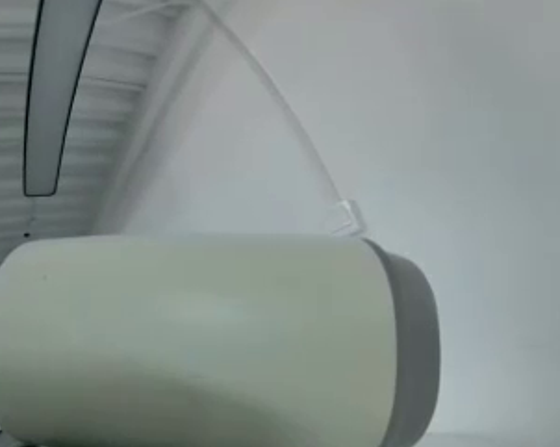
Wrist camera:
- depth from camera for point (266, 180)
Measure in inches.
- 39.5 inches
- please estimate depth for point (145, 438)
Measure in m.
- 0.044 meters
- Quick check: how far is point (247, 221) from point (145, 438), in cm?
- 101.5 centimeters
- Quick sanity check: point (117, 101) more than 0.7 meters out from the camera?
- Yes
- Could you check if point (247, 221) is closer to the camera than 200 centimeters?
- Yes
